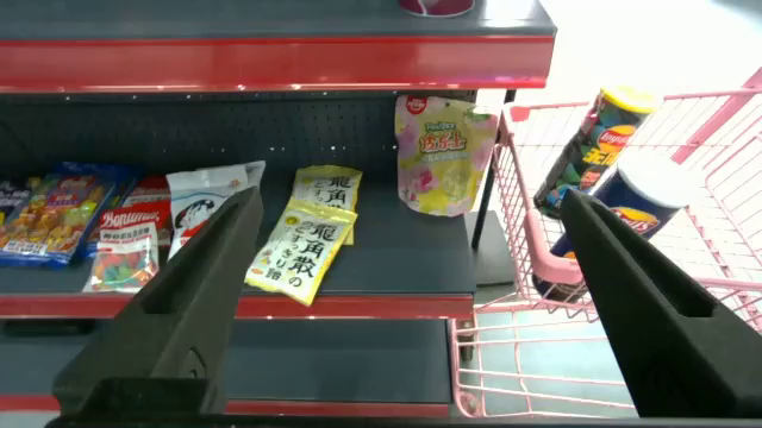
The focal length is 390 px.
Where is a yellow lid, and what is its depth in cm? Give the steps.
Position in the image: (638, 101)
Edges: (602, 91), (657, 106)
Size in the image = √((657 − 602)² + (106 − 91)²) = 57 px
Real size ≈ 6.3 cm
Distance = focal length × real size / size in the image = 390 × 6.3 / 57 = 43.1 cm
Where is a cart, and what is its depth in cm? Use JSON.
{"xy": [703, 130], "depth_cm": 62.9}
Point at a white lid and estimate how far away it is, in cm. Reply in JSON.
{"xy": [660, 180], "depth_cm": 36.8}
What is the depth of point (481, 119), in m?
0.64
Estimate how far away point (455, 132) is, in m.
0.65
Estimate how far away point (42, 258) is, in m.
0.65
